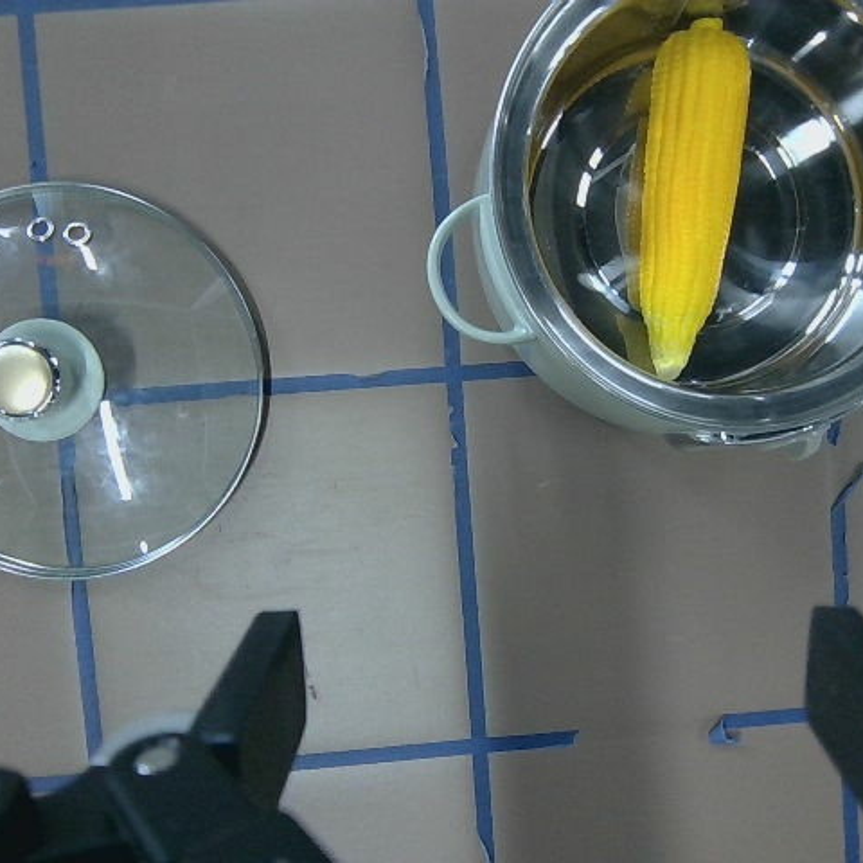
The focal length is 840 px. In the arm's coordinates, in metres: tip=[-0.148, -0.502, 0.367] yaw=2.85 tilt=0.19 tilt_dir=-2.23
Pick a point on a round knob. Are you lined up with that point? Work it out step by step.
Round knob: at (17, 369)
Spot straight below the gripper: (484, 475)
Gap right in the image ≈ -0.248 m
Gap up in the image ≈ 0.065 m
Image right, in the arm's axes = (cos(yaw), sin(yaw)) = (cos(2.85), sin(2.85)) = (-0.958, 0.287)
Image up, in the arm's axes = (-sin(yaw), cos(yaw)) = (-0.287, -0.958)
Move = gap right * image right + gap up * image up = -0.248 * (-0.958, 0.287) + 0.065 * (-0.287, -0.958) = (0.219, -0.133) m
Goal = tip + move = (-0.148, -0.502) + (0.219, -0.133) = (0.071, -0.635) m
Distance to move = sqrt(0.219^2 + (-0.133)^2) = 0.256 m
Lined up (within 0.02 m)? 0.256 >= 0.02, so no
